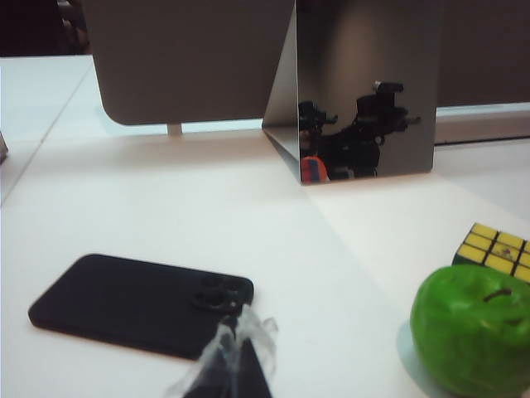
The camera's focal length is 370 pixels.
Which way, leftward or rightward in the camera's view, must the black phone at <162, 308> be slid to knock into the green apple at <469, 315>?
rightward

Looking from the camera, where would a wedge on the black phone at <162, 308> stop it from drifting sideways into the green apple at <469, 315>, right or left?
right

